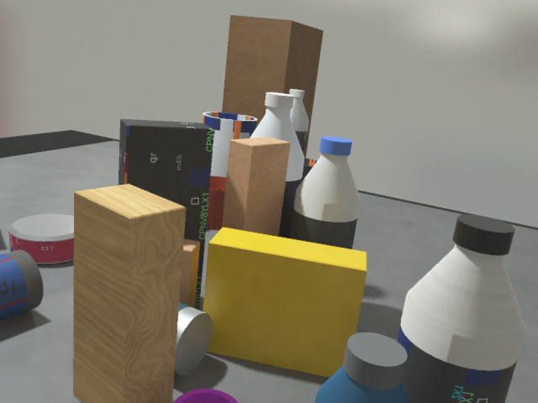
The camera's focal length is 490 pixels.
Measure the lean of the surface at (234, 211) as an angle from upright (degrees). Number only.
0
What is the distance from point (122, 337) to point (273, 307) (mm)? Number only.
139
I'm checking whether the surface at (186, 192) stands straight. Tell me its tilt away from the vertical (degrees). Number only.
0
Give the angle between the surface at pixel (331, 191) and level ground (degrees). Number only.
62
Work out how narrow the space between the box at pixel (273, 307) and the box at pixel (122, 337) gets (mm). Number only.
66
